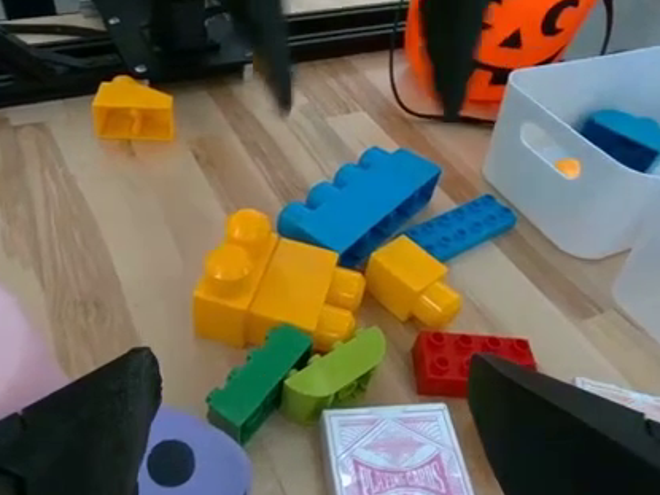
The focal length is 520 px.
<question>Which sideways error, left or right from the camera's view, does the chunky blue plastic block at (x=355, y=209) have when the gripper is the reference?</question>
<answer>right</answer>
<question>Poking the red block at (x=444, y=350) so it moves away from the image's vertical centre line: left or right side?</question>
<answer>left</answer>
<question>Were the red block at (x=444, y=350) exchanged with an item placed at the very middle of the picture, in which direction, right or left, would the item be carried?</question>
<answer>right</answer>
